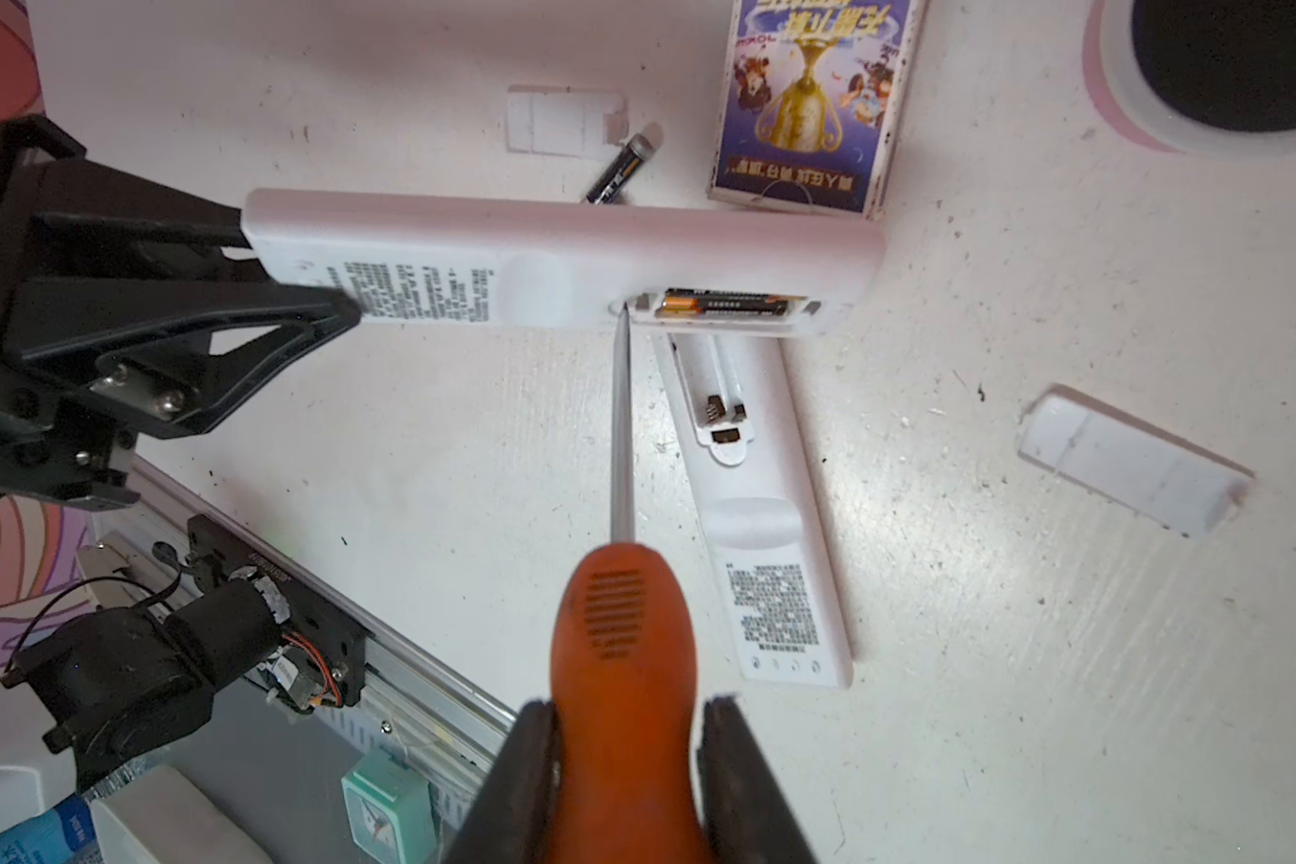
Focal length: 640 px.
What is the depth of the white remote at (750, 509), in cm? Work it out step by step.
Physical span ≈ 4.8 cm
Opposite edges: (701, 521), (813, 496)
Apparent span = √((813 − 701)² + (521 − 496)²) = 115 px
Distance = focal length × physical span / apparent span = 640 × 4.8 / 115 = 26.7 cm
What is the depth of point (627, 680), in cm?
8.8
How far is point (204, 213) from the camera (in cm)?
18.4
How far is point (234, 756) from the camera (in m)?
0.62
